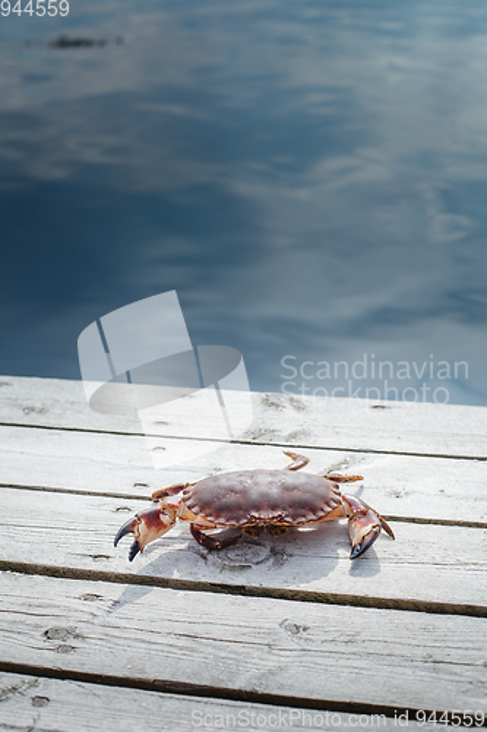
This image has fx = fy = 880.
I'd like the distance from the camera to the brown crab shell at <262, 498>.
=> 755 mm
please estimate depth for the crab at <255, 508>
=> 749 mm
What is the true 3D distance from the brown crab shell at <262, 498> to the spot at <288, 577>?
=> 69 mm
How much distance separates the camera from the spot at <325, 576>?
=> 748 mm
Estimate how far the crab at <255, 508> lies from the spot at <413, 586> in the physical scene.
=> 146 mm
For this image, determine the depth of the spot at <413, 586>.
=> 737 mm
From this vantage point, how far off is the spot at <332, 557>?
=> 772 mm
